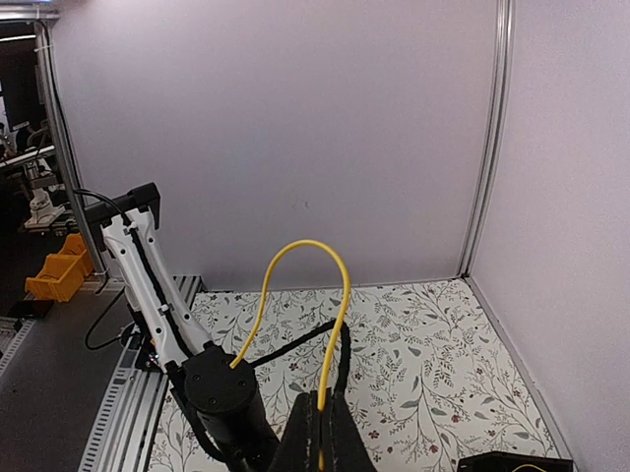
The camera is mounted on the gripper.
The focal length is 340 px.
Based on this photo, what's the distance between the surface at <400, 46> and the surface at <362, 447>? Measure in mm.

708 millimetres

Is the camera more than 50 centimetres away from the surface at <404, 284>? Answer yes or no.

yes

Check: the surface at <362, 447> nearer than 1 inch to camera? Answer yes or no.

no

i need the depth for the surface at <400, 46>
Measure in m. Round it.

0.60 metres

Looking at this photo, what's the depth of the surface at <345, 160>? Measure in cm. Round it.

73 centimetres

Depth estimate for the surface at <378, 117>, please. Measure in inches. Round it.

27 inches

